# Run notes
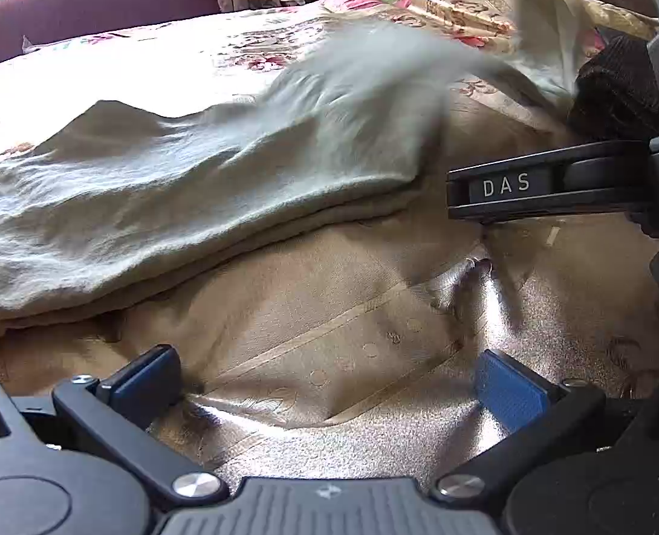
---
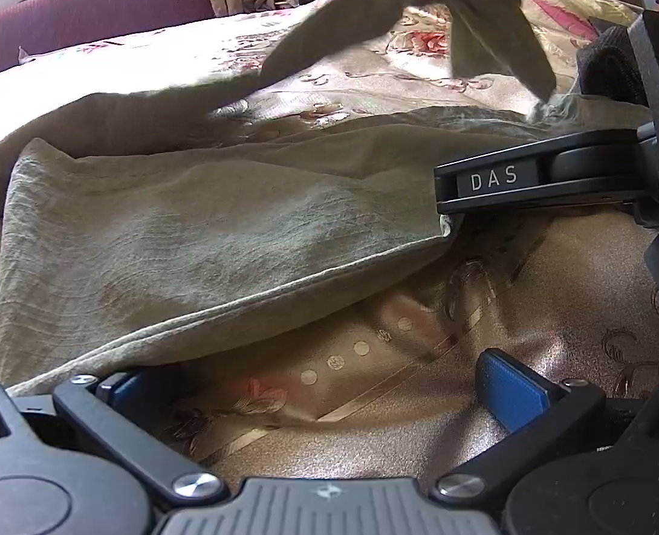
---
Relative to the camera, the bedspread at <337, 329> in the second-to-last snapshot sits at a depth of 14.4 cm.
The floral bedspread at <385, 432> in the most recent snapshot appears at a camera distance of 11.4 cm.
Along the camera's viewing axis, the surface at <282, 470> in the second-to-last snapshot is 10.6 cm out.
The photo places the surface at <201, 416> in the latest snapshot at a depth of 12.1 cm.
